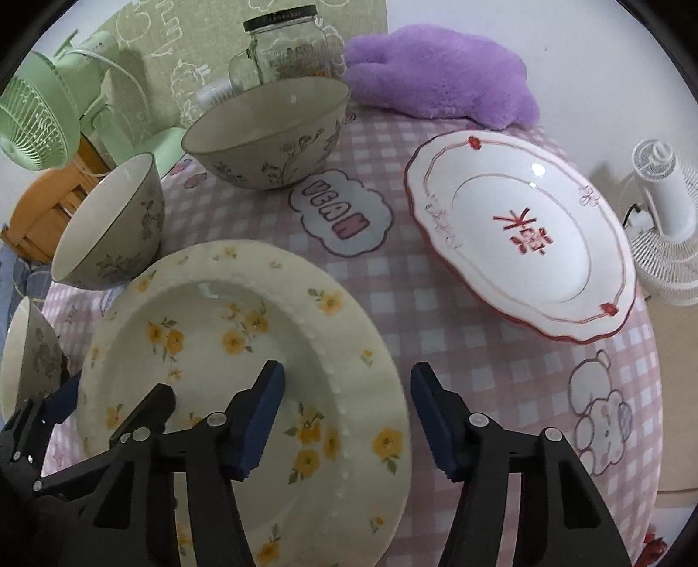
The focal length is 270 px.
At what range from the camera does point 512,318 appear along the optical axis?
0.101m

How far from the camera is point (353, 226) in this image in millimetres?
174

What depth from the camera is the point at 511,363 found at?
4.86 inches

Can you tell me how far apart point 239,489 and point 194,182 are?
0.895ft

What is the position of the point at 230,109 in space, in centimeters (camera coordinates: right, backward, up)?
(-10.0, -17.4, 16.4)

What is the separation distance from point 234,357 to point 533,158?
26.3 cm

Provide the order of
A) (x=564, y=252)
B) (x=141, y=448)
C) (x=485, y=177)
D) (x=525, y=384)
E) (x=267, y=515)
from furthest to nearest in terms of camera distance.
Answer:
(x=485, y=177) > (x=564, y=252) > (x=525, y=384) > (x=267, y=515) > (x=141, y=448)

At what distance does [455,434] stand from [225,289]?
0.125 m

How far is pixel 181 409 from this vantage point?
12.5 cm

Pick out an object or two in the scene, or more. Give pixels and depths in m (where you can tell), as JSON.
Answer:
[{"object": "glass jar", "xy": [288, 47]}, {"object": "purple plush", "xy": [441, 78], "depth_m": 0.188}, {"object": "white fan", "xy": [666, 217]}]

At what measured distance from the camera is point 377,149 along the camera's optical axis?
21.3cm

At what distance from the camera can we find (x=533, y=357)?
0.122 metres

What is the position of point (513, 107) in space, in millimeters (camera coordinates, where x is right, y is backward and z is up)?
(179, -192, 206)

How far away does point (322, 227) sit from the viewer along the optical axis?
0.177 m

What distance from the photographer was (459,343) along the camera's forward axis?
0.133 meters

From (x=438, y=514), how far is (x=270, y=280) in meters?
0.144

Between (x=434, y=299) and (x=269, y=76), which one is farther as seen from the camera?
(x=269, y=76)

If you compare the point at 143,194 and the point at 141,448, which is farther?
the point at 143,194
